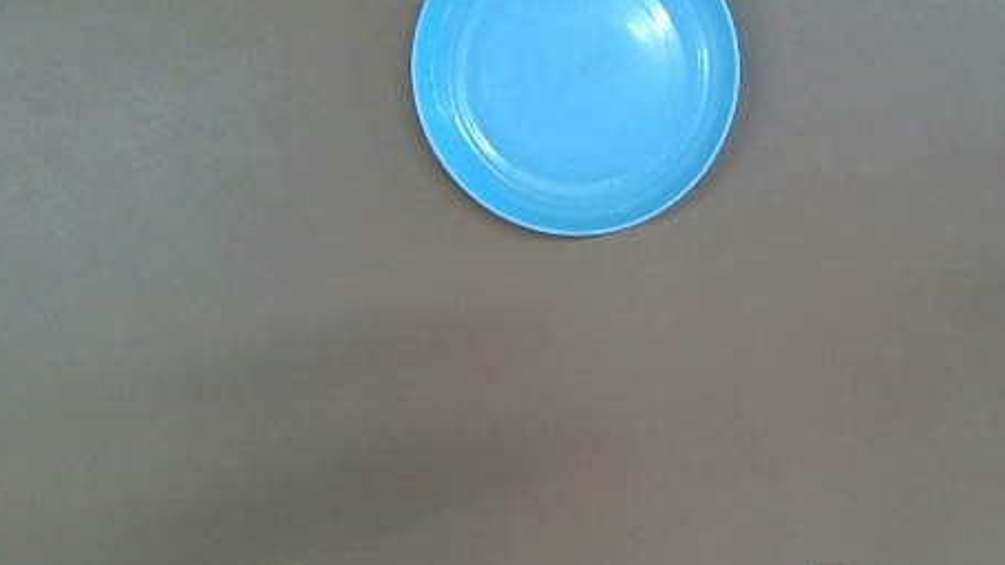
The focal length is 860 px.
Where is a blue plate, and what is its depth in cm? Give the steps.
Location: (577, 67)
Edge pixels: (411, 69), (738, 69)
Span in the image = 738 - 411 = 327 px
Physical span ~ 19.8 cm
Depth = focal length * physical span / span in the image = 860 * 19.8 / 327 = 52.1 cm
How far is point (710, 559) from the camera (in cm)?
60.2
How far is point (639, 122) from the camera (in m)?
0.54
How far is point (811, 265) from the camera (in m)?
0.56
